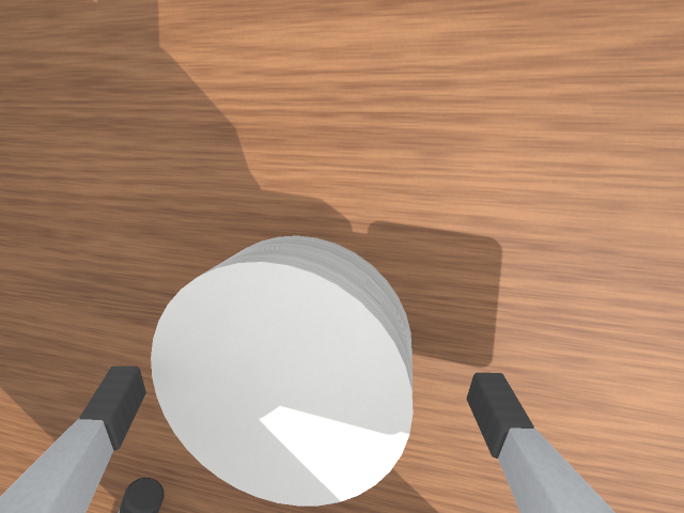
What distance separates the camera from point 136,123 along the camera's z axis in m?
0.101

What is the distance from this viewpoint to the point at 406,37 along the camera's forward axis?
0.086 m

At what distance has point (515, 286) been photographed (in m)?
0.097

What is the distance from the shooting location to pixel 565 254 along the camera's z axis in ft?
0.305

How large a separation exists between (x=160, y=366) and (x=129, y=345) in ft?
0.141

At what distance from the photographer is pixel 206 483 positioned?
131 millimetres

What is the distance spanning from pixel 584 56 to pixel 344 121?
0.050 metres

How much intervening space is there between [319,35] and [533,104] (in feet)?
0.164

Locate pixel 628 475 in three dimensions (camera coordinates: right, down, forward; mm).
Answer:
(72, 55, 105)

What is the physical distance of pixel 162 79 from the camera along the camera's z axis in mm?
97

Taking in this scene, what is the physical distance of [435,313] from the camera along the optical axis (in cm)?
10.2

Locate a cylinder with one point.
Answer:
[289,371]

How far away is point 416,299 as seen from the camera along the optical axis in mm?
101

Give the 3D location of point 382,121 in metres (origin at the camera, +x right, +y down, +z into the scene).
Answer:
(0.009, -0.032, 0.091)

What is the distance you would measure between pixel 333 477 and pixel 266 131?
85 mm
